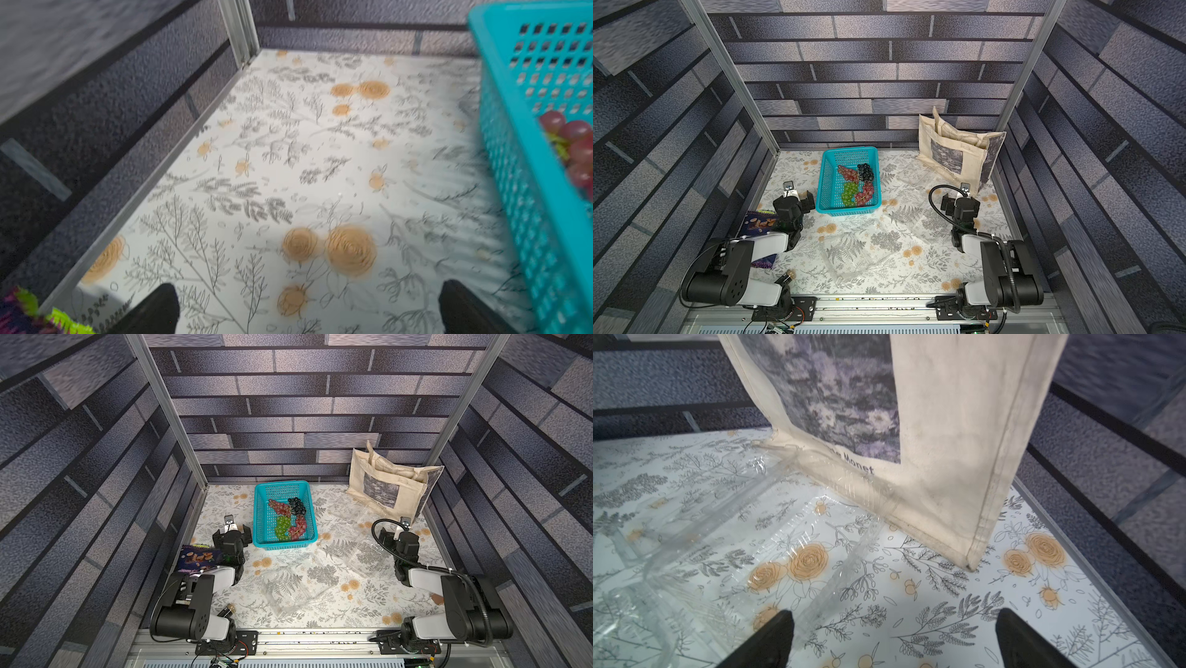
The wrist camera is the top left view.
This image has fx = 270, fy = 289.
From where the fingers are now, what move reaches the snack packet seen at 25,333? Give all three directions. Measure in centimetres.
Left 17.3 centimeters, down 8.7 centimeters and forward 3.6 centimeters.
